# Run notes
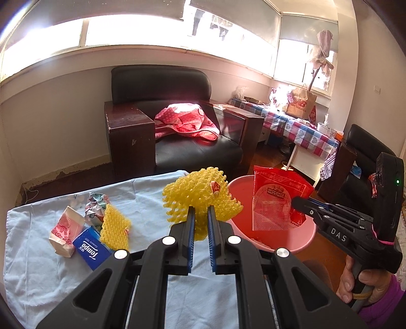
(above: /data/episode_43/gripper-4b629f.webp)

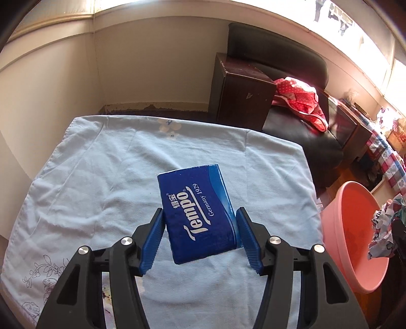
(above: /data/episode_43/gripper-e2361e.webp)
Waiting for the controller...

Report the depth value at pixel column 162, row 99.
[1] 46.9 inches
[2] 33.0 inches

[1]

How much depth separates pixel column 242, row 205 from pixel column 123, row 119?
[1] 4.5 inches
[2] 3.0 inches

[2]

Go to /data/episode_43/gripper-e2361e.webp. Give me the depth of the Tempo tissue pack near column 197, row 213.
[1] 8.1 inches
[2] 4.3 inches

[2]

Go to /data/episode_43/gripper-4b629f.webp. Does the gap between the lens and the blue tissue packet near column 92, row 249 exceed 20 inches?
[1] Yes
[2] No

[2]

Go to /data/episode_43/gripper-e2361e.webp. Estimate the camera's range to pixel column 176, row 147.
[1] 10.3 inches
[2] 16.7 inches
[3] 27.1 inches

[1]

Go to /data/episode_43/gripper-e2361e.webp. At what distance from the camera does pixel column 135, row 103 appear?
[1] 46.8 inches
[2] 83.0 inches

[1]

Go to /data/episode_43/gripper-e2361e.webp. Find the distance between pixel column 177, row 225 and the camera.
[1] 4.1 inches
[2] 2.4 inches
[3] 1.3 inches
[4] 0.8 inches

[1]

